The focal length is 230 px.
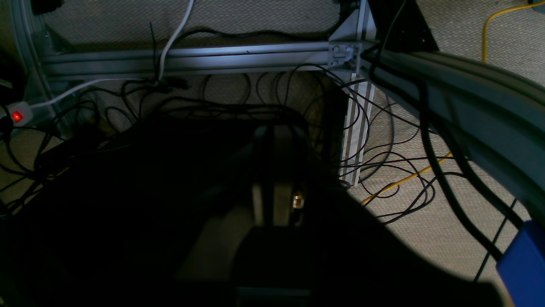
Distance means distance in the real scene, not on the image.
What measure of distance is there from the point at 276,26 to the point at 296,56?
0.287 ft

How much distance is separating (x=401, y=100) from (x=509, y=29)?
0.510 meters

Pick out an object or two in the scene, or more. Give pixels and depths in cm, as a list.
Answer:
- red light (17,115): 49.3 cm

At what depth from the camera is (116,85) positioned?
1.895ft

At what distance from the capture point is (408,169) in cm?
68.1

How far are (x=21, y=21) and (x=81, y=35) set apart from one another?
0.103m

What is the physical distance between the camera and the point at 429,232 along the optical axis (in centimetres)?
76.9

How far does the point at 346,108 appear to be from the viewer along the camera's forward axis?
535 mm

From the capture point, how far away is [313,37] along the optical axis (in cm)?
50.9

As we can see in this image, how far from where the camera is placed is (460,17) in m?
0.516

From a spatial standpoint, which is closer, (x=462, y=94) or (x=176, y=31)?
(x=462, y=94)

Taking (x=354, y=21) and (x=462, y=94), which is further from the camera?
(x=354, y=21)

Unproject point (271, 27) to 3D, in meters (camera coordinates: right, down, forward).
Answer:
(-0.014, -0.284, 0.510)

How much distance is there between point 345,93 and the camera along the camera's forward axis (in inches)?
20.81

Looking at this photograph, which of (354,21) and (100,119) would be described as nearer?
(354,21)

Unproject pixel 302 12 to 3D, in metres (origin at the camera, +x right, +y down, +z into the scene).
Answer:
(0.054, -0.306, 0.492)

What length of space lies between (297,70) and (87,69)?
1.608ft

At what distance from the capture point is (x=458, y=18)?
1.696 feet
